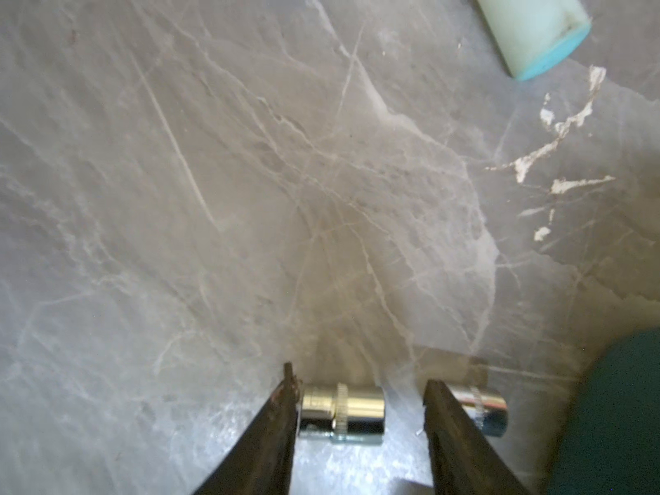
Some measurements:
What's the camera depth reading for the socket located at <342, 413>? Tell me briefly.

Approximately 9.9 centimeters.

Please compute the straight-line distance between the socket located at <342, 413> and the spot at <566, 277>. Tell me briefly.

Roughly 10.4 centimeters.

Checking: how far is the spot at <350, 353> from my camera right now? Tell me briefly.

Somewhere near 10.8 centimeters.

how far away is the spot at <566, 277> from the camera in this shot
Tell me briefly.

Roughly 10.7 centimeters.

